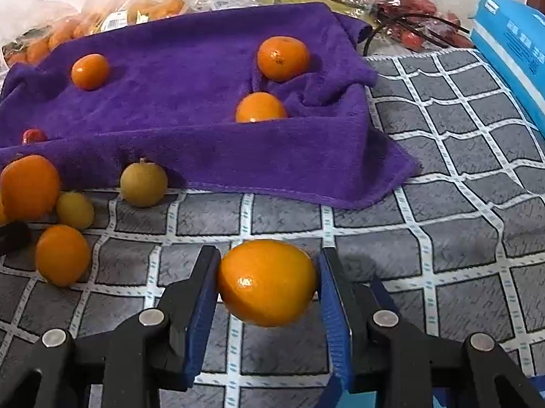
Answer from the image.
(1) will need to grip the fruit at (266, 280), how wide is it
Give it in inches.
Solution: 1.2
(2) Which is the more distant of the fruit at (266, 280) and the blue tissue pack at (515, 28)?
Solution: blue tissue pack
(3) How far is it from the fruit at (266, 280) over to the grey checked cover at (521, 242) in inches?
Solution: 5.1
(4) Quick one: depth of the purple towel at (180, 76) in inches?
Solution: 11.3
